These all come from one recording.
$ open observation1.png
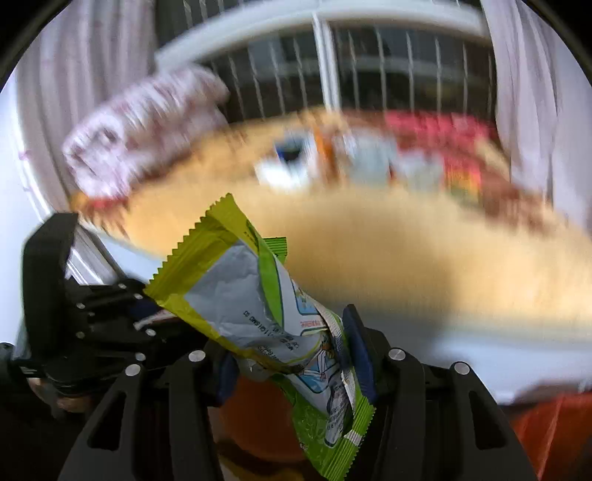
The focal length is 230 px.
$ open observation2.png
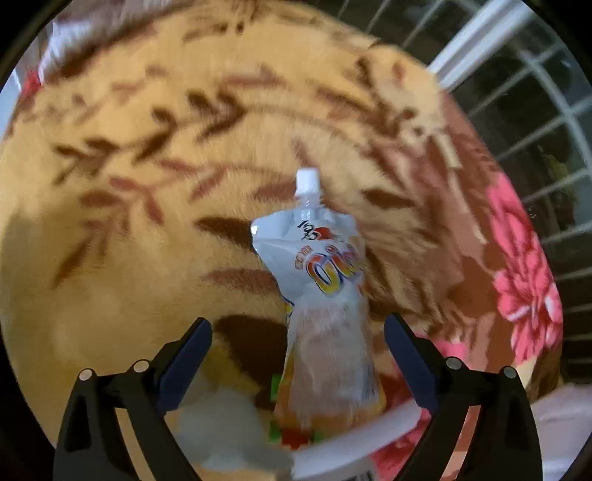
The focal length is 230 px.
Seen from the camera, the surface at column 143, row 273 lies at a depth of 13.7 cm.
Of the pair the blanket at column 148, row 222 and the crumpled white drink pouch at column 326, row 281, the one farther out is the blanket.
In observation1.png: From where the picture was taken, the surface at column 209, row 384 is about 6.6 cm away.
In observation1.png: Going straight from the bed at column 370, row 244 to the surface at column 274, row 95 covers 93.3 cm.
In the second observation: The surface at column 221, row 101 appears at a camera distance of 16.7 cm.
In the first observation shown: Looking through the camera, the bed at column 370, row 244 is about 21.5 cm away.
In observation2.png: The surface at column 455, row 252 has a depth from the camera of 20.3 cm.
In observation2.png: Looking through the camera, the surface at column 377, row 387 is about 10.5 cm away.
